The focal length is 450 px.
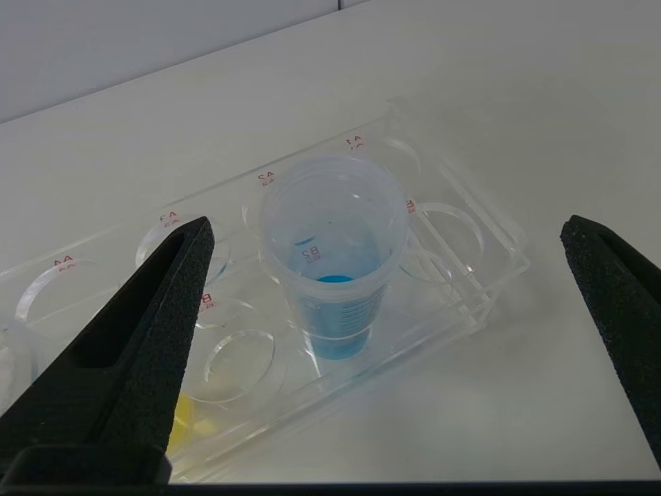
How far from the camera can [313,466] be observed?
7.13 inches

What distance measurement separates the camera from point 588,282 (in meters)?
0.105

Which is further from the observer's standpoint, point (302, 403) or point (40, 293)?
point (40, 293)

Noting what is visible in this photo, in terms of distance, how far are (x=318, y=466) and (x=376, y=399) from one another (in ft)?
0.119

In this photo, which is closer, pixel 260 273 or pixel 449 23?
pixel 260 273

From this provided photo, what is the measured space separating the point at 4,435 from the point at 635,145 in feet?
1.047

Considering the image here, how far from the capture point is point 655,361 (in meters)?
0.080

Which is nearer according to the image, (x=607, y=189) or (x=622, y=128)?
(x=607, y=189)

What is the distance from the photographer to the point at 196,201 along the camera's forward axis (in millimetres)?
256

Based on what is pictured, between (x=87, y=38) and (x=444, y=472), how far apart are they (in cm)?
31.5

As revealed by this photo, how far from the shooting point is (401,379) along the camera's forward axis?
19.7cm

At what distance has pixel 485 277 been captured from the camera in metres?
0.221

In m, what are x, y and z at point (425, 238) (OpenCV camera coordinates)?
(0.051, -0.005, 0.235)

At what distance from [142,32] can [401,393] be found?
0.904 ft

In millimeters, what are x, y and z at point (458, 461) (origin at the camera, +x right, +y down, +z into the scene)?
(53, 87, 178)

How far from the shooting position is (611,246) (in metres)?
0.099

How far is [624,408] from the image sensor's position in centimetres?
18.4

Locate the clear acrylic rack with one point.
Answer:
(470,276)
